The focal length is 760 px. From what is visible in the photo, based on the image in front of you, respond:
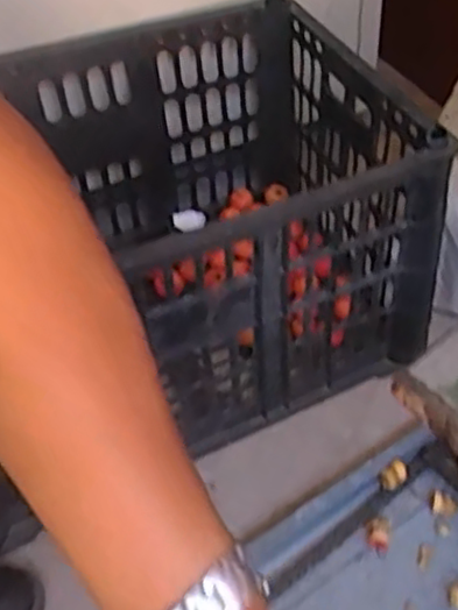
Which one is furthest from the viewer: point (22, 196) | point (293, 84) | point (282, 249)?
point (293, 84)

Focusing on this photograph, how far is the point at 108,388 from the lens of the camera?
318mm

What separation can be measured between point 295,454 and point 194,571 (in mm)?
414

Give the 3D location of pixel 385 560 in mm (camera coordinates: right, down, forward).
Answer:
(132, 211, 652)

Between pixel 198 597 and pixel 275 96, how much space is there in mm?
656

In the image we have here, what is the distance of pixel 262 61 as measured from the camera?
2.722 ft

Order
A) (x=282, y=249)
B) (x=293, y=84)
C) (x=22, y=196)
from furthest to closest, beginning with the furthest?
(x=293, y=84) → (x=282, y=249) → (x=22, y=196)

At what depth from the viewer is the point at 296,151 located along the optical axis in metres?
0.909

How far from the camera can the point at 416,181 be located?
2.027ft

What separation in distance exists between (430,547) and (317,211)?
0.992ft

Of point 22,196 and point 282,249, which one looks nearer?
point 22,196

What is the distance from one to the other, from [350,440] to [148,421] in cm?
44.5

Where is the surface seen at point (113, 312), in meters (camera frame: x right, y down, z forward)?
(-0.046, 0.002, 0.323)

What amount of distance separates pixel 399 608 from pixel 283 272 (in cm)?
28.3

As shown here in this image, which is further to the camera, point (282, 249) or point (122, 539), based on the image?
point (282, 249)

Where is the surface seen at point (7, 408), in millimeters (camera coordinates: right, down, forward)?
(-83, 38, 315)

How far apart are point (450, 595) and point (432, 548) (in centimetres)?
4.1

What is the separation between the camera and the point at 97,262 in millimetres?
321

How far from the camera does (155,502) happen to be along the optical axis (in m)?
0.319

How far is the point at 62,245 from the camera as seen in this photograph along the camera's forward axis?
1.028ft

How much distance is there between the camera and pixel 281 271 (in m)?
0.619

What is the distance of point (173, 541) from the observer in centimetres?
32.0
